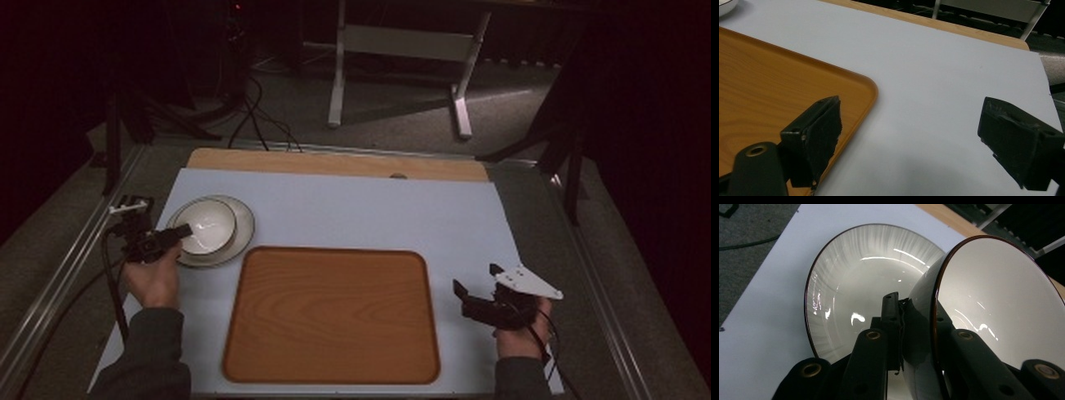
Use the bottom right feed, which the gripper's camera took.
Which of the white bowl at pixel (1000, 302) and the surface at (762, 220) is the camera farther from? Use a full sentence.
Answer: Between the white bowl at pixel (1000, 302) and the surface at (762, 220), the greater distance from the camera belongs to the surface at (762, 220).
Which of the surface at (848, 238) and the surface at (852, 367) is the camera farther from? Use a full sentence.
Answer: Between the surface at (848, 238) and the surface at (852, 367), the greater distance from the camera belongs to the surface at (848, 238).
Which of the surface at (850, 294) and the surface at (912, 215) is the camera farther from? Use a full sentence.
Answer: Between the surface at (850, 294) and the surface at (912, 215), the greater distance from the camera belongs to the surface at (912, 215).
please estimate depth for the white plate at pixel (857, 273)
In cm, please. Use a full sentence.
Answer: The camera depth at the white plate at pixel (857, 273) is 17.1 centimeters.
So how far away from us is the surface at (861, 323) in this picture? In cm, please. Use a full sentence.
Answer: The surface at (861, 323) has a depth from the camera of 15.5 centimeters.
what is distance of the surface at (813, 236) to the camera
In cm, please. Use a full sentence.
Answer: The surface at (813, 236) has a depth from the camera of 17.4 centimeters.
The white plate at pixel (857, 273) and the white bowl at pixel (1000, 302): distance? In cm, please. Use a full sentence.
Answer: The estimated distance from the white bowl at pixel (1000, 302) to the white plate at pixel (857, 273) is 14.1 centimeters.
